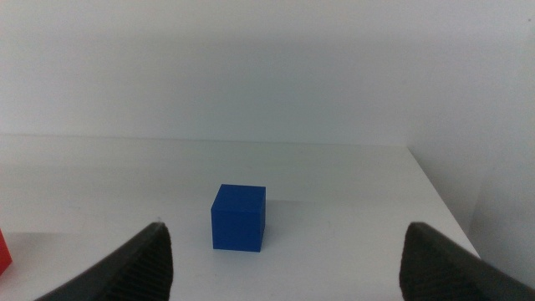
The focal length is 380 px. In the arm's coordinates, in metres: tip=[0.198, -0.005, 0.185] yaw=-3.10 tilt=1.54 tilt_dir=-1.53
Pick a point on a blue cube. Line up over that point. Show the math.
Blue cube: pixel (238, 218)
Spot straight below the gripper: below the picture
Gap right in the picture: about -0.036 m
Gap up in the picture: about 0.226 m
Picture right, in the arm's axes = (cos(yaw), sin(yaw)) = (cos(-3.10), sin(-3.10)) = (-0.999, -0.042)
Picture up, in the arm's axes = (-sin(yaw), cos(yaw)) = (0.042, -0.999)
Move = gap right * picture right + gap up * picture up = -0.036 * (-0.999, -0.042) + 0.226 * (0.042, -0.999) = (0.045, -0.224) m
New position = tip + move = (0.198, -0.005) + (0.045, -0.224) = (0.243, -0.229) m
Length of the move = sqrt(0.045^2 + (-0.224)^2) = 0.228 m
Lined up before moving (within 0.02 m)? 0.228 >= 0.02, so no
